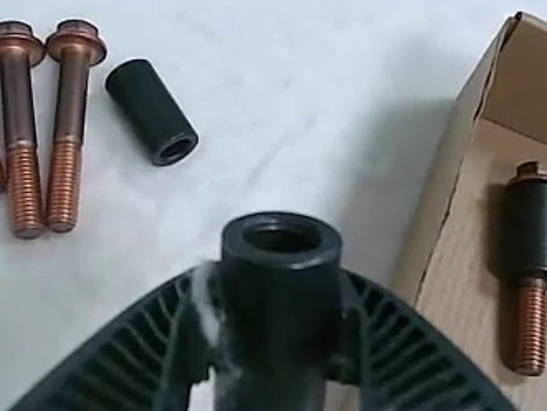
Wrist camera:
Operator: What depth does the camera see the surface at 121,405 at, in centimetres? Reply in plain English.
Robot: The surface at 121,405 appears at a camera distance of 9.9 cm.
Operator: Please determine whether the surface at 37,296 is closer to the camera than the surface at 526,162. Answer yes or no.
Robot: Yes
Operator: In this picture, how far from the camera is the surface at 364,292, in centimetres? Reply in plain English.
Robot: The scene depth at the surface at 364,292 is 12.4 cm.
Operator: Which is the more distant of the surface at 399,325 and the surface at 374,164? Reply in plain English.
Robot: Of the two, the surface at 399,325 and the surface at 374,164, the farther is the surface at 374,164.
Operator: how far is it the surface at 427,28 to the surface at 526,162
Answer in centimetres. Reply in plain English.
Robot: The 3D distance between the surface at 427,28 and the surface at 526,162 comes to 7.4 cm.
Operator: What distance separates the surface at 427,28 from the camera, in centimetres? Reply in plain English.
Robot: In this image, the depth of the surface at 427,28 is roughly 32.3 cm.
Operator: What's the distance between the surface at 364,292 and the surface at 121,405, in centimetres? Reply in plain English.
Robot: The straight-line distance between the surface at 364,292 and the surface at 121,405 is 4.5 cm.
